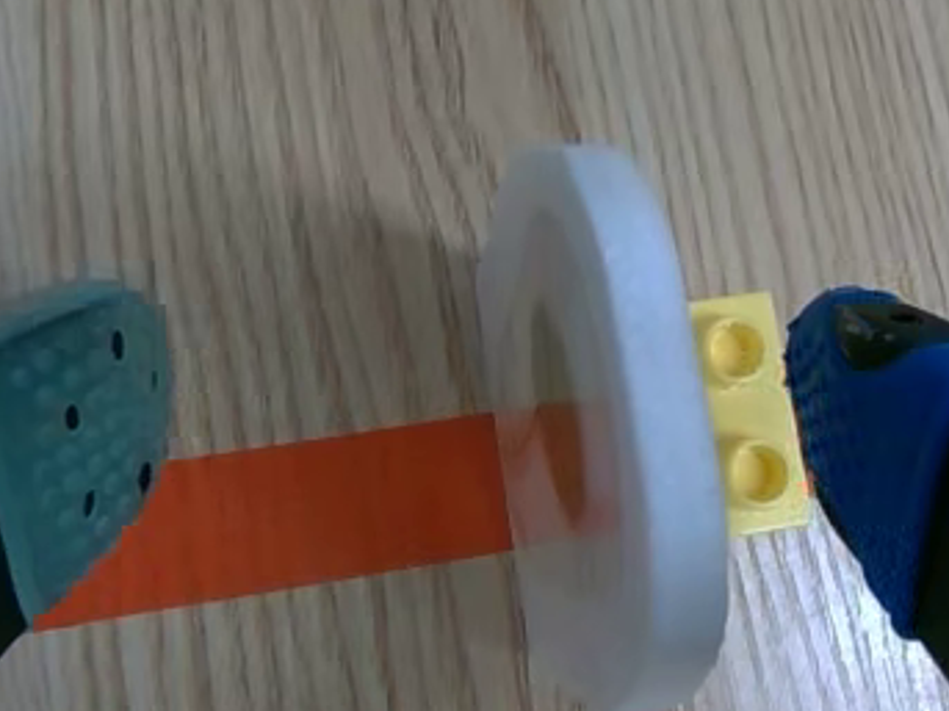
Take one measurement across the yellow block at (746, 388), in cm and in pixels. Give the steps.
Actual size ≈ 3.1 cm
Endpoints: (731, 298), (772, 530)
Apparent size = √((772 − 731)² + (530 − 298)²) = 236 px
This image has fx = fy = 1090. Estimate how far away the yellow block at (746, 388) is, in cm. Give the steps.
Depth = focal length × actual size ÷ apparent size = 1090 × 3.1 ÷ 236 = 14.3 cm
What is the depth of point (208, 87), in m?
0.162
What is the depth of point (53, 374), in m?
0.108
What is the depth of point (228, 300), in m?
0.157
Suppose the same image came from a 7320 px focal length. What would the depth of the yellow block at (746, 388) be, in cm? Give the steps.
Depth = focal length × actual size ÷ apparent size = 7320 × 3.1 ÷ 236 = 96.2 cm
